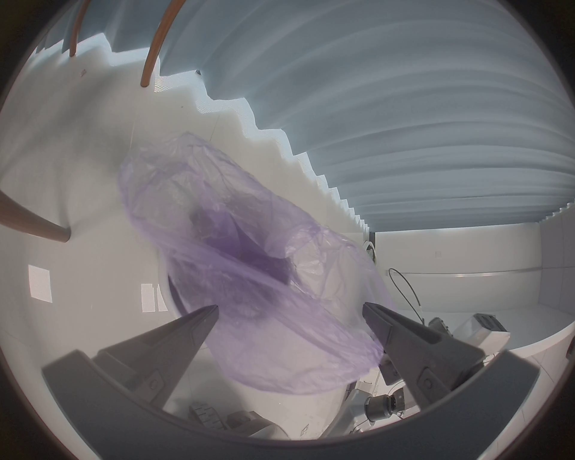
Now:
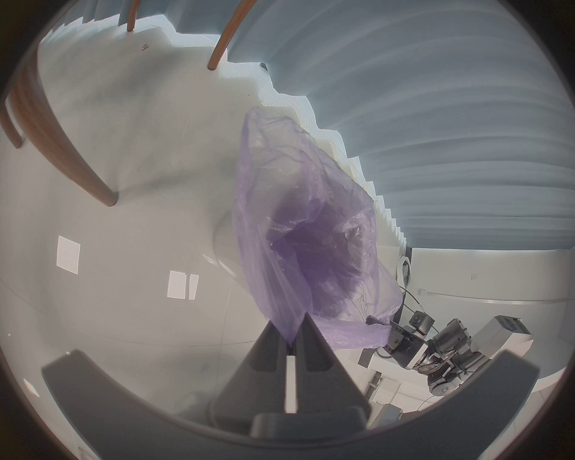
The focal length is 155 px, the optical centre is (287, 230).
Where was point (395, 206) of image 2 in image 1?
[350, 196]
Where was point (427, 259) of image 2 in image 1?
[391, 242]
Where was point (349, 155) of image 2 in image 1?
[295, 152]
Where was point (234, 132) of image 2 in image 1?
[168, 148]
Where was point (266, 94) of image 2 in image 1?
[202, 102]
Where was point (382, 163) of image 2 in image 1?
[330, 157]
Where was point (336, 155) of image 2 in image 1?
[282, 153]
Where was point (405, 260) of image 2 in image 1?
[369, 244]
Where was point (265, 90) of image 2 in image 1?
[201, 98]
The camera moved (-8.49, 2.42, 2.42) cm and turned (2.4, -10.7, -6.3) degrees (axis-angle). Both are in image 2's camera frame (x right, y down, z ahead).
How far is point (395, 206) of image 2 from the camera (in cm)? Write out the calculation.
Match in image 1: (350, 196)
Lens distortion: too large to triangulate
Depth ≈ 98.8 cm
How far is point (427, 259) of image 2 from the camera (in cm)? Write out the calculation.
Match in image 1: (391, 242)
Lens distortion: too large to triangulate
Depth ≈ 153.0 cm
